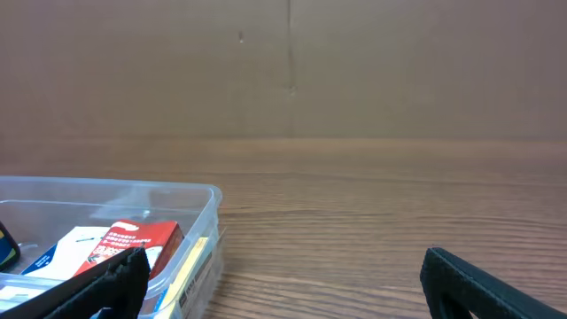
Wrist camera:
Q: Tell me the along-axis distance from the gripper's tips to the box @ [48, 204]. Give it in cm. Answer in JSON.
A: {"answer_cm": 22.4}
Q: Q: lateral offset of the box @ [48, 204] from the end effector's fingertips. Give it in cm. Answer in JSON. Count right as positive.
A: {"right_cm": -29.1}
